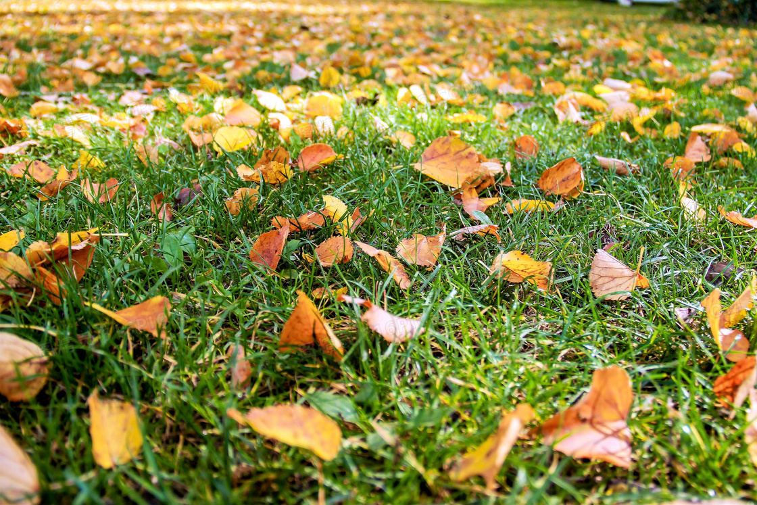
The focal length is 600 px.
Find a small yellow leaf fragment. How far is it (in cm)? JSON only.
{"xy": [113, 431], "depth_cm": 33.2}
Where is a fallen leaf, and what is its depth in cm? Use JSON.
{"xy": [295, 428], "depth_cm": 32.6}
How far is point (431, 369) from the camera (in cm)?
40.2
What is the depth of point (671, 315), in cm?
45.8
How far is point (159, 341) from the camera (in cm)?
39.9
